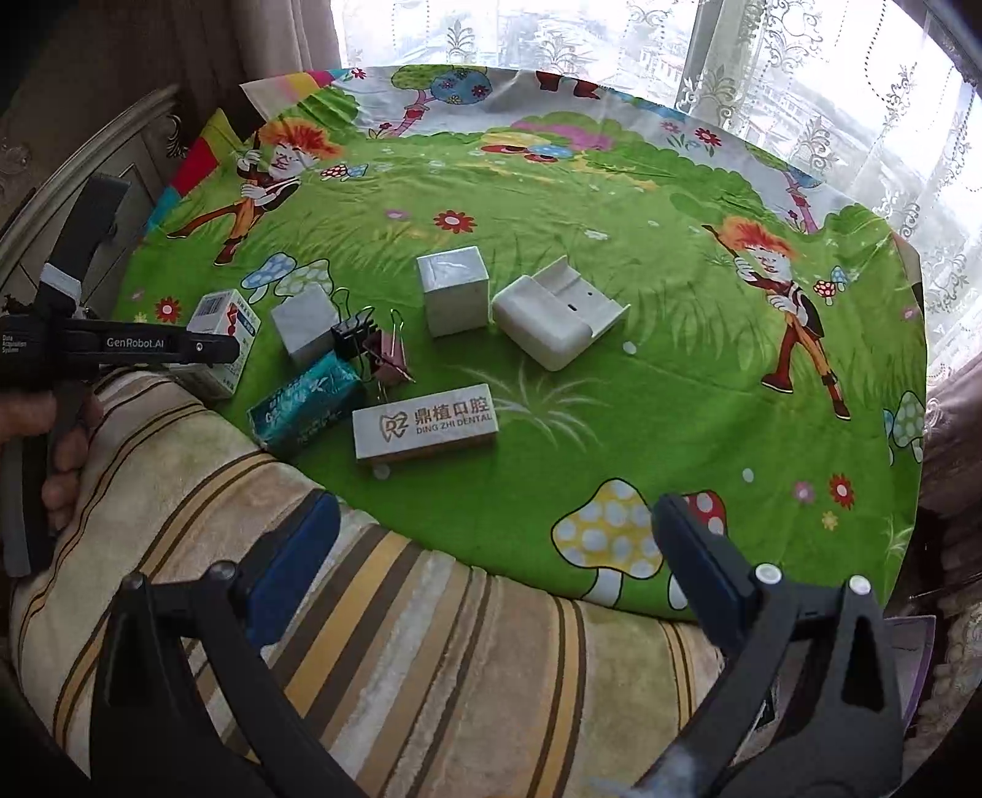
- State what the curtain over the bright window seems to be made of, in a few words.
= Sheer, patterned white fabric
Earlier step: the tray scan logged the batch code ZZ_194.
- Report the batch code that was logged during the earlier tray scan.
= The logged batch code was ZZ_194.
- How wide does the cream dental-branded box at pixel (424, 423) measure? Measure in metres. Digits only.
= 0.03
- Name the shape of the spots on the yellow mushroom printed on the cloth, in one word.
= Round
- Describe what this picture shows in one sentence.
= Several small boxes, a teal packet, binder clips and a white plastic object lie on a green cartoon-print cloth near a curtained window, with dark gripper jaws in the foreground and a hand holding another device at the left.
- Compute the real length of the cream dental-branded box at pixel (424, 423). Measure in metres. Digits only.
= 0.08
